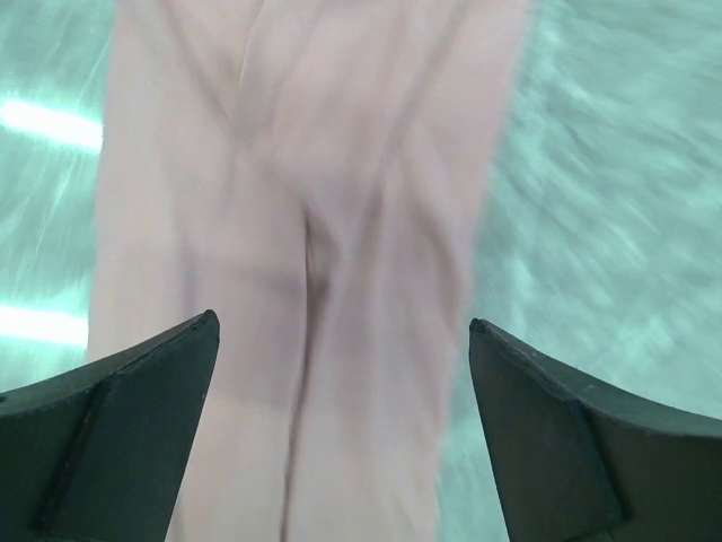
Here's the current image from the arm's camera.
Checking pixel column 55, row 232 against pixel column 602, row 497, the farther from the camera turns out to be pixel column 55, row 232.
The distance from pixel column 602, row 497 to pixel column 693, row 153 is 368 millimeters.
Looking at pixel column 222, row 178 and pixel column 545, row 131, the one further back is pixel column 545, row 131.
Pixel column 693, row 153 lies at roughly 334 millimeters from the camera.
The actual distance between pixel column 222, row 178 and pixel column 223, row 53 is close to 64 millimeters.
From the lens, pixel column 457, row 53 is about 265 millimeters away.
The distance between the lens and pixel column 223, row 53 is 229 millimeters.
